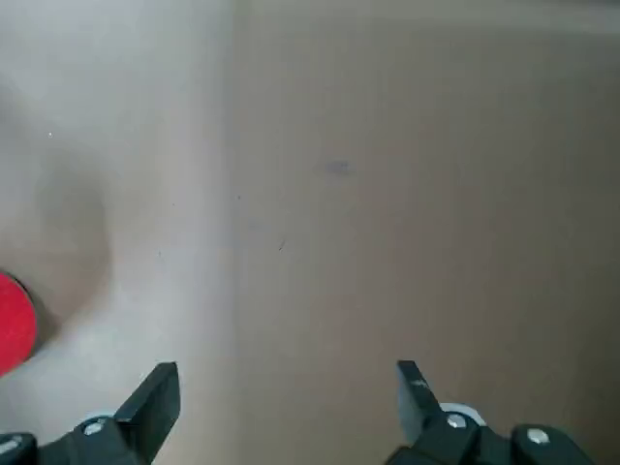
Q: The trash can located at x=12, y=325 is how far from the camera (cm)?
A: Around 54.2 centimetres.
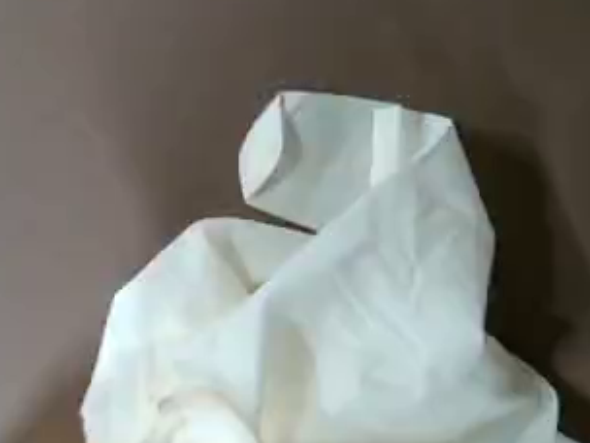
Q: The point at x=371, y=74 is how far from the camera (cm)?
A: Around 17.7 centimetres.
